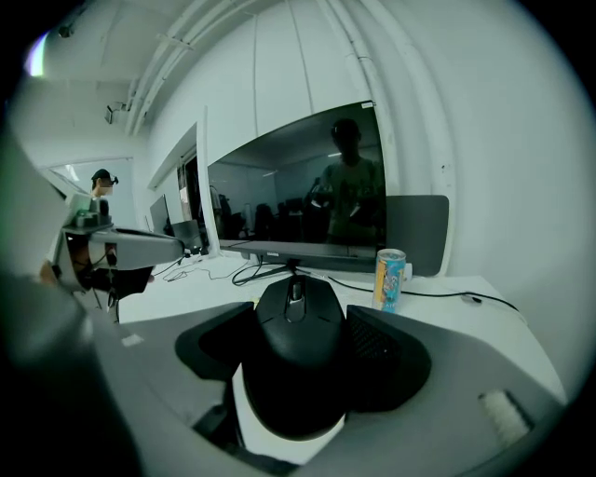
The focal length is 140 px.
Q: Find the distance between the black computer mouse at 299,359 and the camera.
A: 6.5 cm
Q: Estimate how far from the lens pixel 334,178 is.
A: 28.7 cm
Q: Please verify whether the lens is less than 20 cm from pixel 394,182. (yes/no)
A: no
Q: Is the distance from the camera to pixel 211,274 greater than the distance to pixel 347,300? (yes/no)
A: yes
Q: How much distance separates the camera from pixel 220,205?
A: 49.8 cm
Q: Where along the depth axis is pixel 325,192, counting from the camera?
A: 30.5 cm
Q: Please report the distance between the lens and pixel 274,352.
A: 6.9 cm
